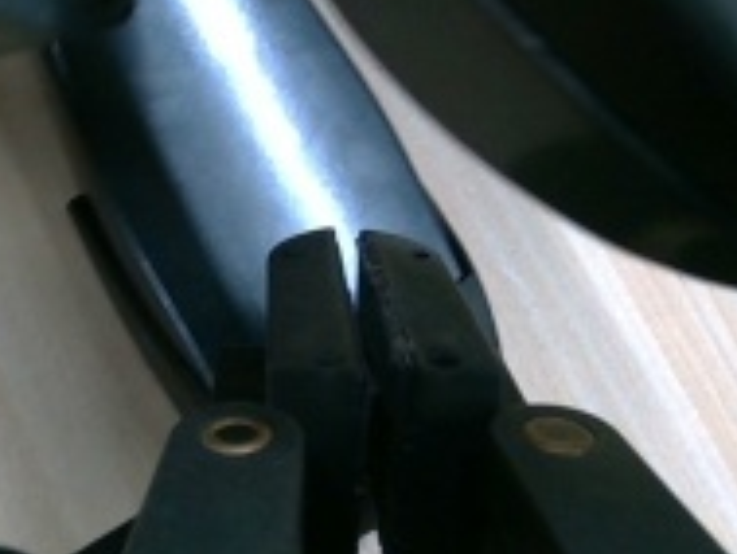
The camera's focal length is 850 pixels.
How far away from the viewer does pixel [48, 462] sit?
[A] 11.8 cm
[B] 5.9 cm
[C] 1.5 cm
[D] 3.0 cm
A
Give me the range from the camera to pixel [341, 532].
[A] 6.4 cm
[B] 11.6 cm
A
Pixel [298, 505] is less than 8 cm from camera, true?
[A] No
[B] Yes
B
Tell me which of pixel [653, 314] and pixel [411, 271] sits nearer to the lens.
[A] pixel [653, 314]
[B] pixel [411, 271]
B
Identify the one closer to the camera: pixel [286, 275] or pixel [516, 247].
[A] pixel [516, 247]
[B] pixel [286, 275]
B
